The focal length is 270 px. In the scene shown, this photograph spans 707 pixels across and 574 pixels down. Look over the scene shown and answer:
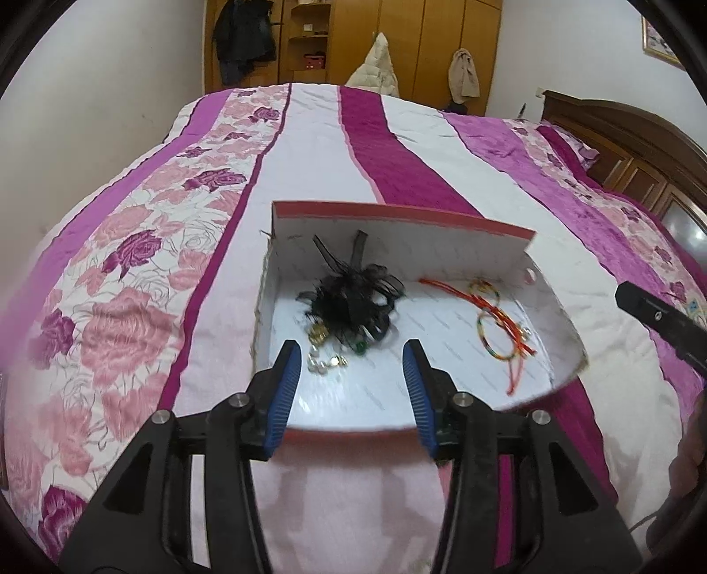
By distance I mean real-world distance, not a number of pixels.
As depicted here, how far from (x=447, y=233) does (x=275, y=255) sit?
0.160 meters

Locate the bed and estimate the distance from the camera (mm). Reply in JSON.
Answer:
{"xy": [398, 146], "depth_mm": 716}

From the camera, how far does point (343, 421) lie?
0.169 metres

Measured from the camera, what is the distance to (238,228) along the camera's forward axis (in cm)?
31.1

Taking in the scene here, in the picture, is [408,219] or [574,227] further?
[574,227]

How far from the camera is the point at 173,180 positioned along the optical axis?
41.6 centimetres

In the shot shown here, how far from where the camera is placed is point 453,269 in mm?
278

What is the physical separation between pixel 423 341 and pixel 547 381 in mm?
139

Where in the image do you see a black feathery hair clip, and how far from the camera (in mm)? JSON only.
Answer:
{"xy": [354, 305], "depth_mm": 202}

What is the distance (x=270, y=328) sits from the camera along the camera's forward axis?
0.681 feet

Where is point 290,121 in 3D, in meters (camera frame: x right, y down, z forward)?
(-0.195, -0.530, 0.771)

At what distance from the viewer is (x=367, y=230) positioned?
0.233 metres

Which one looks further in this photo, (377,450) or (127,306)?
(127,306)

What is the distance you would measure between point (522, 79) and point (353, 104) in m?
1.840

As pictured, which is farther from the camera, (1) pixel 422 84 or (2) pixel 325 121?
(1) pixel 422 84

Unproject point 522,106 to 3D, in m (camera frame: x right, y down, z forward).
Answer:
(1.428, -1.441, 1.537)

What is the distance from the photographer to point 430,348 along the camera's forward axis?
0.725 feet

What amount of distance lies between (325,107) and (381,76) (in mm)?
1475

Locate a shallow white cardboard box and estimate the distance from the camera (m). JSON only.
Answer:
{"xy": [548, 353], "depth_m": 0.218}

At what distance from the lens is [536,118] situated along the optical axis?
1.420 m
